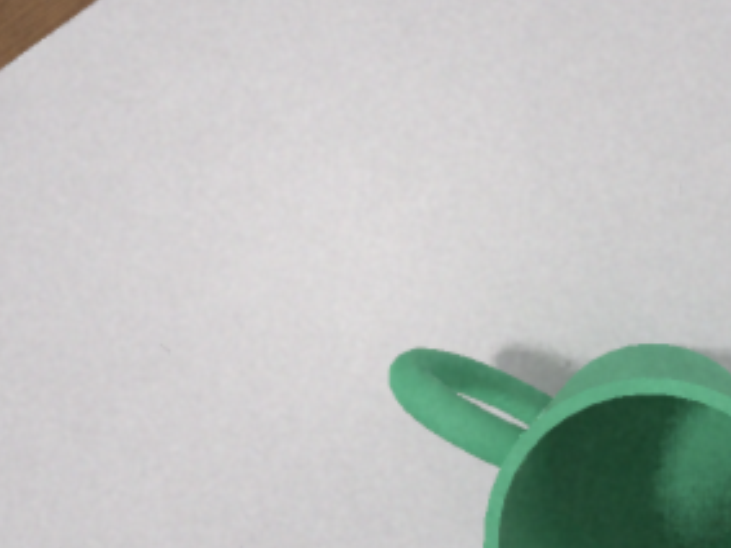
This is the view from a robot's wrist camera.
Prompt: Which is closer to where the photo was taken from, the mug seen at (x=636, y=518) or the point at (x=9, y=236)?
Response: the mug seen at (x=636, y=518)

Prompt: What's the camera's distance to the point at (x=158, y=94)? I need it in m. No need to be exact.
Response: roughly 0.29 m

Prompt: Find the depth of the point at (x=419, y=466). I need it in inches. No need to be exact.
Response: roughly 10 in

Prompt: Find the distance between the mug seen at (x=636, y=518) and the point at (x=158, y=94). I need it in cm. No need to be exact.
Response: roughly 19 cm

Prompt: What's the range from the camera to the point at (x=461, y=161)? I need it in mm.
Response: roughly 257 mm

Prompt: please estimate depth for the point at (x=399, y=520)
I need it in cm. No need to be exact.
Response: roughly 26 cm

